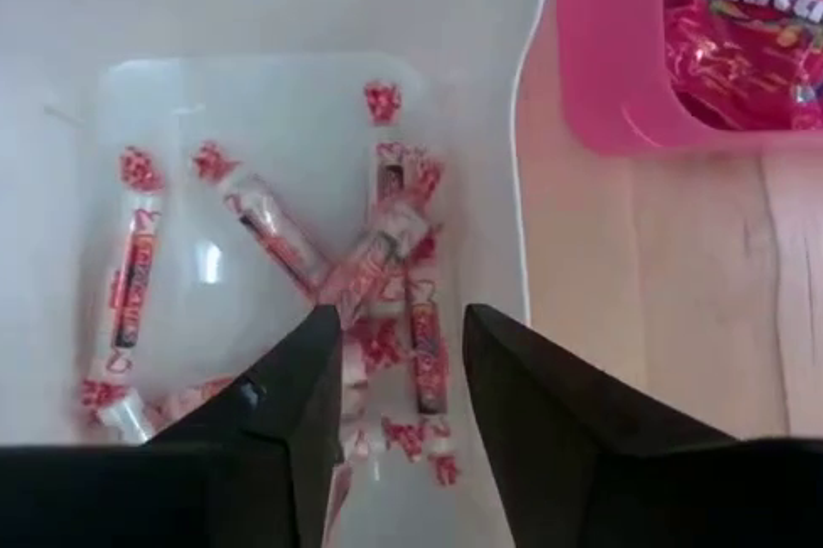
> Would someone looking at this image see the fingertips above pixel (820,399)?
yes
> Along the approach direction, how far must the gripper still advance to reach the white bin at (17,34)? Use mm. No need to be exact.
55 millimetres
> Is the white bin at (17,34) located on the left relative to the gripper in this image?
yes
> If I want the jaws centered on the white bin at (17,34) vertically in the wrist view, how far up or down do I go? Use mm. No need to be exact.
up by 56 millimetres
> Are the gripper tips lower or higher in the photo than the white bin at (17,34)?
lower
